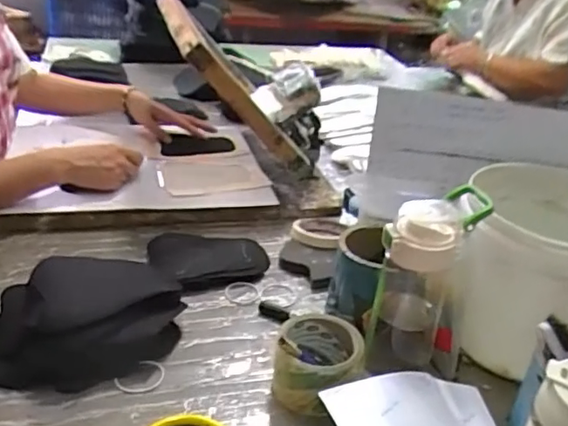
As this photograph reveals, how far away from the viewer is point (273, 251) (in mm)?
859

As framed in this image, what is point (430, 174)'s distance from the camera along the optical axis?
78.1 cm

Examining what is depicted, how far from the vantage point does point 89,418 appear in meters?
0.568

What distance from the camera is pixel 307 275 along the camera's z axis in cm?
80.5

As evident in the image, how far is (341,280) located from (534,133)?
32.7 cm

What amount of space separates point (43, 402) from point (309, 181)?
591mm

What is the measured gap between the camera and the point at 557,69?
139.3 cm

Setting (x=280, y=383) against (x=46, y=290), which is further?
(x=46, y=290)

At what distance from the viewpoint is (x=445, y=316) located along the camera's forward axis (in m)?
0.634

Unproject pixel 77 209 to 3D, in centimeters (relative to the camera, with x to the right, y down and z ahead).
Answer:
(-30.3, -0.5, 86.5)

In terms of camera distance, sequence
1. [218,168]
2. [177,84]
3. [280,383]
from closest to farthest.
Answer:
[280,383]
[218,168]
[177,84]

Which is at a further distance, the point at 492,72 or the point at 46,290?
the point at 492,72

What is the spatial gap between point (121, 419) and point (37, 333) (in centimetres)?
12.4

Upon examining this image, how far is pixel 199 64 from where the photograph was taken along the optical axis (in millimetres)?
770

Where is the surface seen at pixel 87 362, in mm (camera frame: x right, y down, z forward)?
(-202, 154, 605)

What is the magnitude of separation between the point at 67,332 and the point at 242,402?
0.193 m

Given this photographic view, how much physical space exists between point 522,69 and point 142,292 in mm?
1202

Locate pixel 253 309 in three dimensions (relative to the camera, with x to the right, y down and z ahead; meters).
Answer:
(-0.038, 0.123, 0.733)

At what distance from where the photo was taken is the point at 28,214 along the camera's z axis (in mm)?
832

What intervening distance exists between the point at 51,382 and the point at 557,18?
1369 mm

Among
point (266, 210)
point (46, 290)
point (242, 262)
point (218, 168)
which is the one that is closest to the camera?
point (46, 290)

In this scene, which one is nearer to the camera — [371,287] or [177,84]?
[371,287]

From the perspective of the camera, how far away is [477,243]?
0.587 metres
